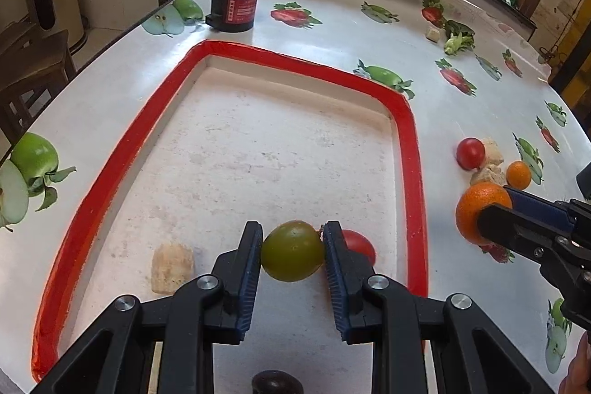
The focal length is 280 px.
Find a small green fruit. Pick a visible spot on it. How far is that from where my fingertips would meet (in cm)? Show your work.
Where the fingertips would meet: pixel (290, 230), depth ≈ 13.1 cm
Small green fruit: pixel (291, 253), depth ≈ 10.6 cm
Ahead = object depth - fingertip depth = 10.6 - 13.1 = -2.5 cm
Right of the fingertips ≈ 0.0 cm
Down from the fingertips ≈ 0.3 cm
Total distance = √(ahead² + right² + down²) = √((-2.5)² + 0.0² + 0.3²) = 2.5 cm
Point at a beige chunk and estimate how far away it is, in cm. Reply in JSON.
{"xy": [173, 261], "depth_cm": 12.8}
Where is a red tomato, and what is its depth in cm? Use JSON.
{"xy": [469, 152], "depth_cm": 23.8}
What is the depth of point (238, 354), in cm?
12.5
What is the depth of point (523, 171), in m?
0.239
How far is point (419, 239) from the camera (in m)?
0.165
